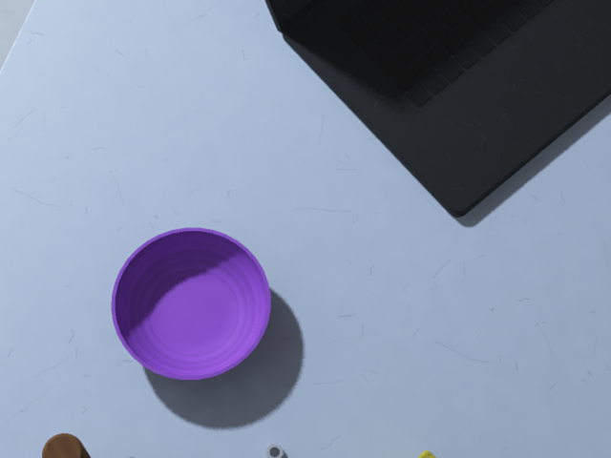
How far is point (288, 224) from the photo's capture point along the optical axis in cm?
132.9

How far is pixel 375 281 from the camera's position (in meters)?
1.311

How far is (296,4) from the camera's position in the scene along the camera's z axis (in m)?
1.371

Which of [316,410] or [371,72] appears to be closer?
[316,410]

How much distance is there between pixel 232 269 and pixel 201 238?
0.122 feet

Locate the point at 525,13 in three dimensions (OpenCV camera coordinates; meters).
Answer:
(0.198, -0.193, 1.385)

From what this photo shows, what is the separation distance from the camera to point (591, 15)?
1.385m

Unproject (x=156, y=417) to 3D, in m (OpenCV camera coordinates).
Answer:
(-0.123, 0.155, 1.270)

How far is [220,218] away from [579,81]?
340 mm

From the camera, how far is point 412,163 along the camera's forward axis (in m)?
1.336

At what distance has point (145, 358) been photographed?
1.266m

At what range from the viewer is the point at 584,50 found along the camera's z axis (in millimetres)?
1374

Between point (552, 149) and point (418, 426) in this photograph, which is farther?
point (552, 149)

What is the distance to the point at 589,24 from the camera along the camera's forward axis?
4.536 ft

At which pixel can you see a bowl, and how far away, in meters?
[191,303], 1.300 meters

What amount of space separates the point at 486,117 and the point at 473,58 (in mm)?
58

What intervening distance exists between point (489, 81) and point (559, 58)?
0.222ft
